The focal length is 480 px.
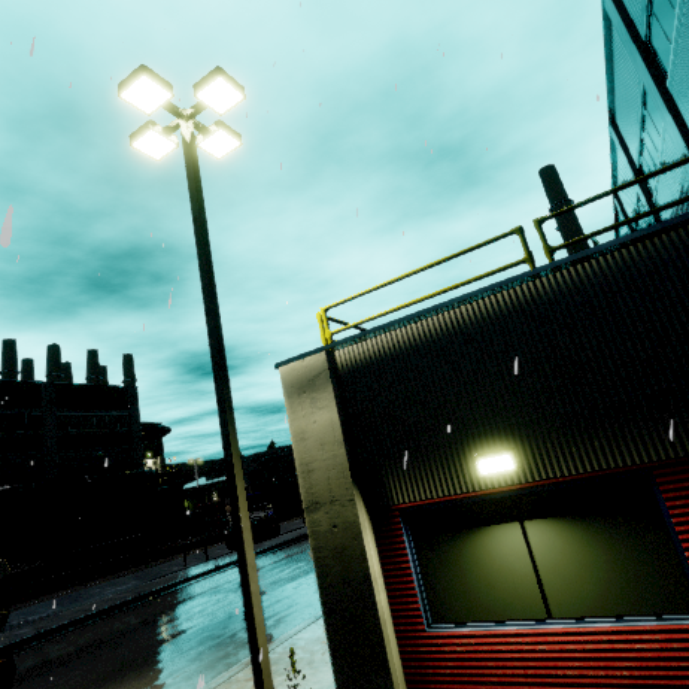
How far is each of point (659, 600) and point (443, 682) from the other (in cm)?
275

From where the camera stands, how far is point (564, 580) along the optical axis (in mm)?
5818

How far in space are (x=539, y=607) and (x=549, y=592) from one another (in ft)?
0.75

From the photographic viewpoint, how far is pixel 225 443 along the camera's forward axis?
7.17m

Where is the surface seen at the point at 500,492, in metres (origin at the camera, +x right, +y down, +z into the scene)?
(1.94, 1.84, 6.15)

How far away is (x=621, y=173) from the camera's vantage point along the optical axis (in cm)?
2416

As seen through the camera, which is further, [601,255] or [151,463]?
[151,463]

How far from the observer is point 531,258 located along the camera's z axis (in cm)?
691

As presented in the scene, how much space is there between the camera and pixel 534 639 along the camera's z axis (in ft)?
19.0

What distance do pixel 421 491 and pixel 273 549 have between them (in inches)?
926

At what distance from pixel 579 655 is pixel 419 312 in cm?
436

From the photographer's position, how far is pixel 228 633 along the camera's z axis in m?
12.7

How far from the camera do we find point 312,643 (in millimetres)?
9709

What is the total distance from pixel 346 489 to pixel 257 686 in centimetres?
272

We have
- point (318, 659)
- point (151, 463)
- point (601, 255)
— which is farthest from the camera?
point (151, 463)

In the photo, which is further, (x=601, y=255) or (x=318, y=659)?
(x=318, y=659)

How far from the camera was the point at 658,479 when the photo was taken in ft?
17.7

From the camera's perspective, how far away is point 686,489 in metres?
5.25

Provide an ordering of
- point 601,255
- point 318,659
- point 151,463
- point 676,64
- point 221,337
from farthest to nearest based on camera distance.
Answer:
point 151,463 → point 676,64 → point 318,659 → point 221,337 → point 601,255

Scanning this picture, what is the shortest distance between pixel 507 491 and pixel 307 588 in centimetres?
1217

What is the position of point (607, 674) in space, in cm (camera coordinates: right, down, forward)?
(283, 355, 541)

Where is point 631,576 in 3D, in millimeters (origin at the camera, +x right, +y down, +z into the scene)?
(3160, 2542, 5510)

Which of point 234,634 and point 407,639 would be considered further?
point 234,634
